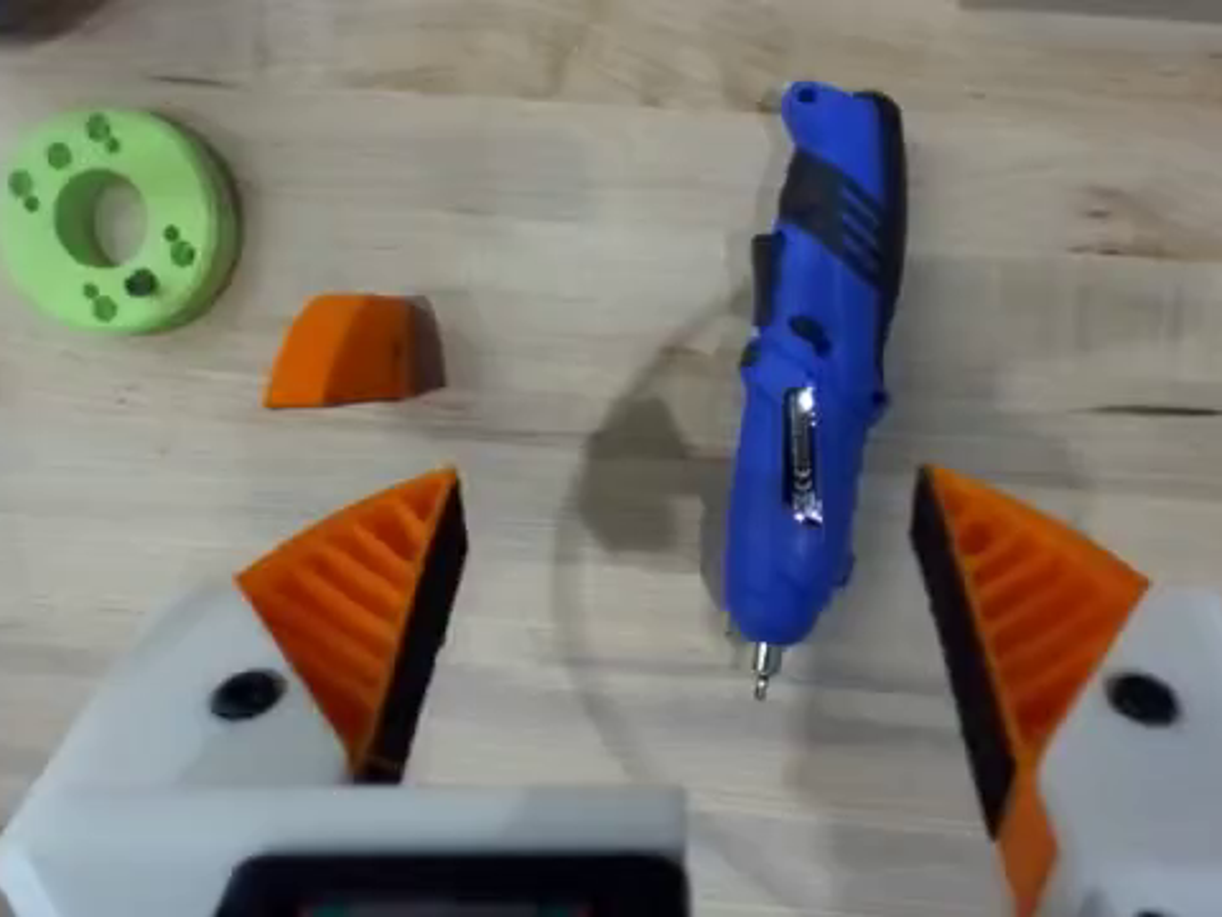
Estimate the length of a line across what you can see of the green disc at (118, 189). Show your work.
Real size ≈ 8.4 cm
Opposite edges: (118, 110), (118, 332)
Size in the image = 332 − 110 = 222 px
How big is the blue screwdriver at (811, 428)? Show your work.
Real size ≈ 19.6 cm
Opposite edges: (792, 643), (842, 90)
Size in the image = √((842 − 792)² + (643 − 90)²) = 555 px
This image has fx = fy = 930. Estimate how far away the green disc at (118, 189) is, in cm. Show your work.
Depth = focal length × real size / size in the image = 930 × 8.4 / 222 = 35.2 cm
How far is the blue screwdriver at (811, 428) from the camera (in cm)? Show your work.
Depth = focal length × real size / size in the image = 930 × 19.6 / 555 = 32.8 cm
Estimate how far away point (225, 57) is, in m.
0.370
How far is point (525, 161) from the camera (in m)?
0.367
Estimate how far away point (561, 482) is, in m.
0.376
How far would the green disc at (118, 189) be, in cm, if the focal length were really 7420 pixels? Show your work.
Depth = focal length × real size / size in the image = 7420 × 8.4 / 222 = 280.8 cm
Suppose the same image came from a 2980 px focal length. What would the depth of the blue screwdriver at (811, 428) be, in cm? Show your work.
Depth = focal length × real size / size in the image = 2980 × 19.6 / 555 = 105.2 cm
